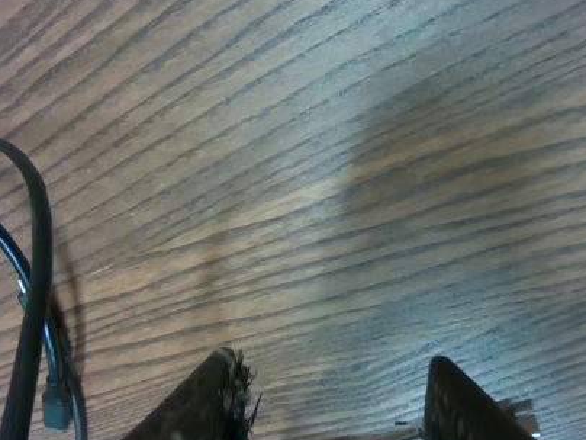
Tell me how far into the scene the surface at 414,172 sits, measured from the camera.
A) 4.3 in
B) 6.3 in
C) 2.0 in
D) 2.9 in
B
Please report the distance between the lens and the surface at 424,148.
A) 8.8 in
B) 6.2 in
B
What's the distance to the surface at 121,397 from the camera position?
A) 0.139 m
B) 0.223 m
B
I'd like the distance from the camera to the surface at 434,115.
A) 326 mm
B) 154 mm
B
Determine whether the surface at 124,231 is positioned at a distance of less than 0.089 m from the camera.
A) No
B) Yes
A
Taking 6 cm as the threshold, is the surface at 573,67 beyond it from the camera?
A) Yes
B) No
A
